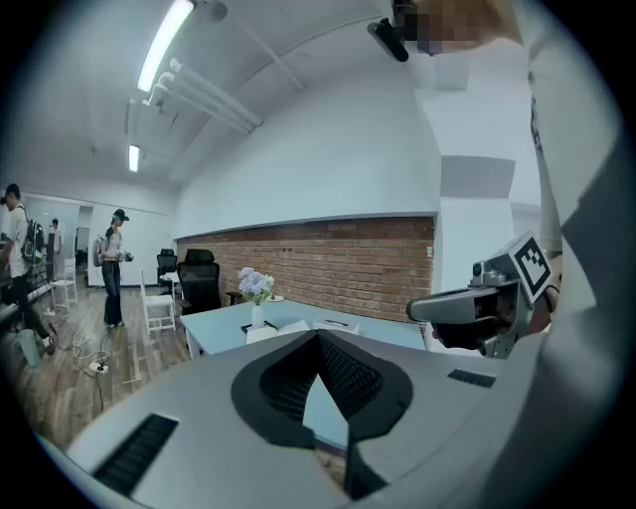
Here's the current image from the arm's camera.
**Question:** Of the two, point (252, 141) and point (428, 264), which one is farther back?
**Answer:** point (252, 141)

**Question:** Point (184, 197) farther than point (354, 324) by?
**Answer:** approx. 197.6 centimeters

**Question:** Tell me if point (365, 231) is farther away than point (260, 295).
**Answer:** yes

**Question:** How far from the camera would you say point (350, 276) is?
**Answer:** approx. 101.1 centimeters

**Question:** Next, the distance between point (260, 295) and point (354, 324).
**Answer:** approx. 46.5 centimeters

